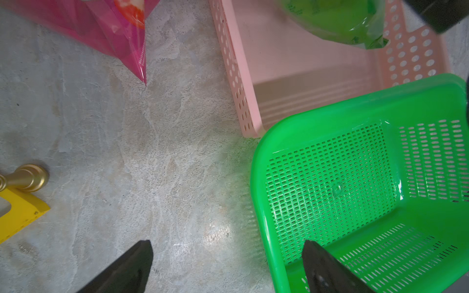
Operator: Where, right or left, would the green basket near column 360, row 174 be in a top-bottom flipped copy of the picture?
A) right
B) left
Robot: A) right
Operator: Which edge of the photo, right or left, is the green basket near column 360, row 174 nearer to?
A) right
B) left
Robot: A) right
